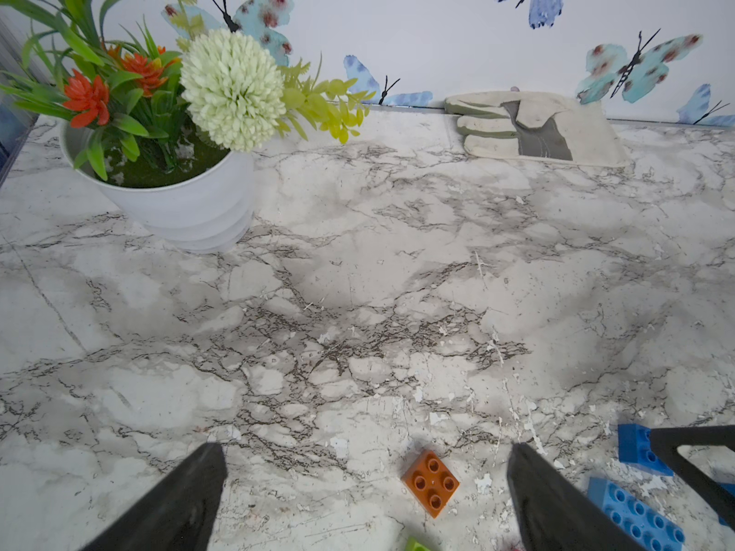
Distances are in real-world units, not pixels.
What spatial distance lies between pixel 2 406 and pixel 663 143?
81.5 centimetres

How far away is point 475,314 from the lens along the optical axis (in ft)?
1.059

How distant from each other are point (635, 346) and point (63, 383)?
542 mm

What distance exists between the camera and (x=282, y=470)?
0.808 ft

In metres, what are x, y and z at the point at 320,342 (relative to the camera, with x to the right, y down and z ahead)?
(-0.045, 0.060, 0.292)

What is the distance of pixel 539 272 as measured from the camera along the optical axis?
35.3 cm

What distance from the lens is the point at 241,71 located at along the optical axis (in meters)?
0.185

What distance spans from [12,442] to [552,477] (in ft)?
1.198

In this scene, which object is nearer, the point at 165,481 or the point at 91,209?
the point at 165,481

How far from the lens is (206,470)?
0.277 feet

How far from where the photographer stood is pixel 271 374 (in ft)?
0.902

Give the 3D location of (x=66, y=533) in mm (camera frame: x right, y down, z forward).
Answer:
(-217, 174, 214)

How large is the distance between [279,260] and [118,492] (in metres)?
0.216

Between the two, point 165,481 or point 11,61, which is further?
point 11,61

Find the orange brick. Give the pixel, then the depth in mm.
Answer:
(429, 483), 238 mm

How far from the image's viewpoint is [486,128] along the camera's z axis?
0.432m

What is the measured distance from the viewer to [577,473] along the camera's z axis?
27.2 centimetres

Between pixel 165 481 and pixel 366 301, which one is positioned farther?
pixel 366 301
